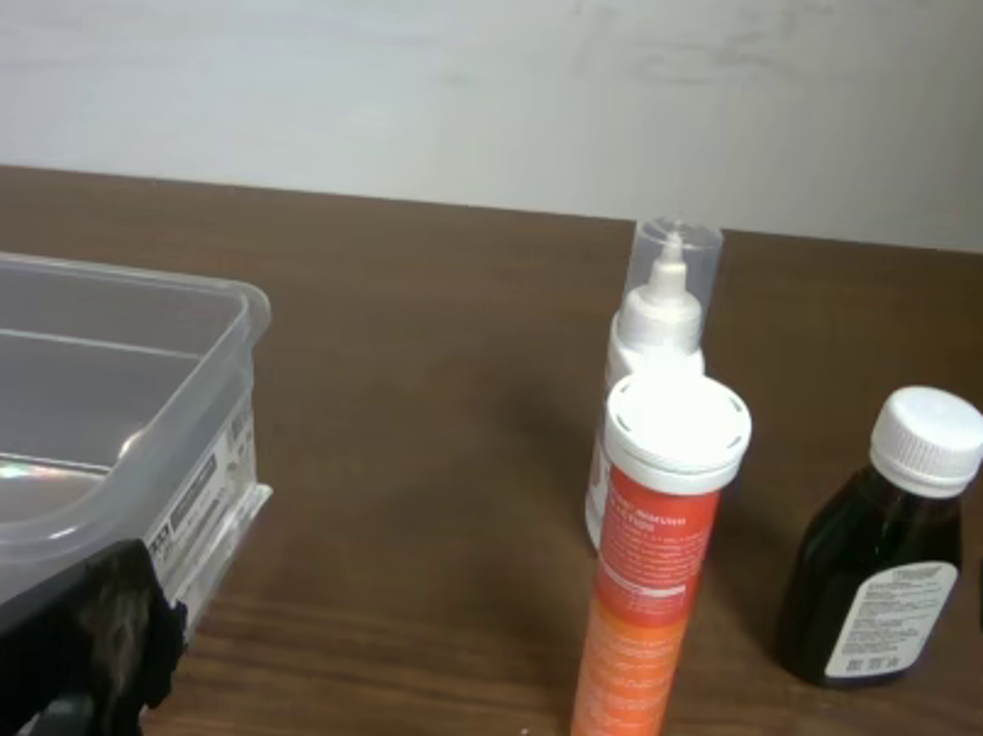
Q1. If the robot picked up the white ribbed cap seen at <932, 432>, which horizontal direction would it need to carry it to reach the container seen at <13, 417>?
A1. left

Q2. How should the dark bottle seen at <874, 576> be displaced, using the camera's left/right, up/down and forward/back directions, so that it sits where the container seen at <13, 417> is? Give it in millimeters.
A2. left by 327 mm, up by 36 mm, forward by 85 mm

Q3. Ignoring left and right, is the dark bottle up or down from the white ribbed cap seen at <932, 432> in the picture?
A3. down

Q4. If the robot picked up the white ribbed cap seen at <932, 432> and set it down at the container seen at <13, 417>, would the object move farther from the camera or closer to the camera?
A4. farther

